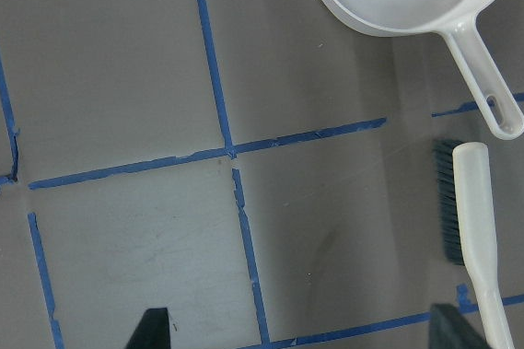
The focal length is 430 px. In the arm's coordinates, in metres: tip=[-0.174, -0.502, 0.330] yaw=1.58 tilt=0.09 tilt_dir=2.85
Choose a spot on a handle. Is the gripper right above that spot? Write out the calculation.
Handle: at (488, 88)
Spot straight below the gripper: (268, 207)
Gap right in the image: about 0.218 m
Gap up in the image: about 0.121 m
Image right, in the arm's axes = (cos(yaw), sin(yaw)) = (cos(1.58), sin(1.58)) = (-0.009, 1.000)
Image up, in the arm's axes = (-sin(yaw), cos(yaw)) = (-1.000, -0.009)
Move = gap right * image right + gap up * image up = 0.218 * (-0.009, 1.000) + 0.121 * (-1.000, -0.009) = (-0.123, 0.217) m
New position = tip + move = (-0.174, -0.502) + (-0.123, 0.217) = (-0.297, -0.285) m
Length of the move = sqrt((-0.123)^2 + 0.217^2) = 0.249 m
Lined up (within 0.02 m)? 0.249 >= 0.02, so no
